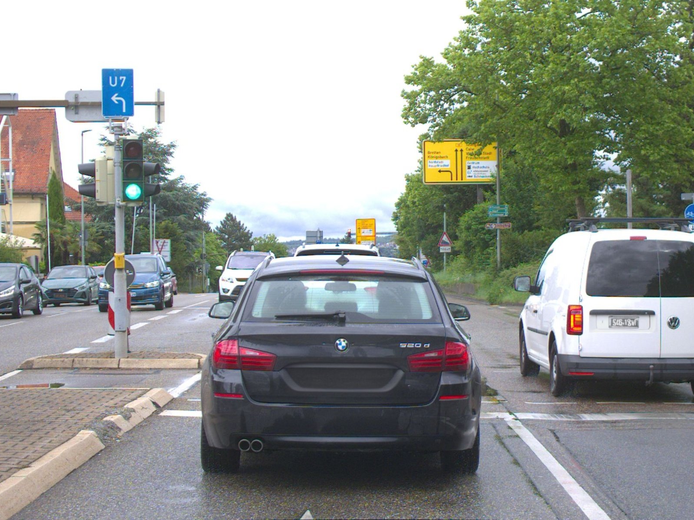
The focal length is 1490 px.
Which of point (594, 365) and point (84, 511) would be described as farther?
point (594, 365)

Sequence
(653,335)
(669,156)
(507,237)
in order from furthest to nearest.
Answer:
(507,237) > (669,156) > (653,335)

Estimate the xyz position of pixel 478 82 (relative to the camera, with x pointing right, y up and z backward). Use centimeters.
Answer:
(456, 609, -5134)

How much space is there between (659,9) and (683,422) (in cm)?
3776

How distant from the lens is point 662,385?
15040 mm

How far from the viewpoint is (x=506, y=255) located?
190 feet

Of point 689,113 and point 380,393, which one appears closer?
point 380,393

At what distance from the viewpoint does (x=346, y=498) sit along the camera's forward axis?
30.0ft

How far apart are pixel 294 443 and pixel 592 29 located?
45064 millimetres

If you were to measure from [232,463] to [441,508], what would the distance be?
139 centimetres

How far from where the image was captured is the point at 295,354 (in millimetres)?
8783

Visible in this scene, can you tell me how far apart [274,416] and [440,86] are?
4614 centimetres

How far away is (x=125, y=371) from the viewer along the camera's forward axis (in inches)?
731

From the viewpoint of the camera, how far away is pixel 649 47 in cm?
4956

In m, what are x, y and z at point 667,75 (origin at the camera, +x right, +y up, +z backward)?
(11.34, 6.49, -52.42)

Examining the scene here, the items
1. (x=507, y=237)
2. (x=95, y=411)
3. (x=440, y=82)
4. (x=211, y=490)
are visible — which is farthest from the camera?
(x=507, y=237)

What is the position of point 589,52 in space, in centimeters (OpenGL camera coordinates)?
(803, 684, -4918)

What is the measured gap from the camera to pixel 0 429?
1147 centimetres

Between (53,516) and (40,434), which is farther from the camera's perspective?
(40,434)

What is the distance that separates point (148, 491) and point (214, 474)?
609mm

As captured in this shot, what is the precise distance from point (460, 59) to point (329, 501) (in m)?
43.6

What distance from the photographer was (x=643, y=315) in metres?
14.8

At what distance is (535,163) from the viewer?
206 feet
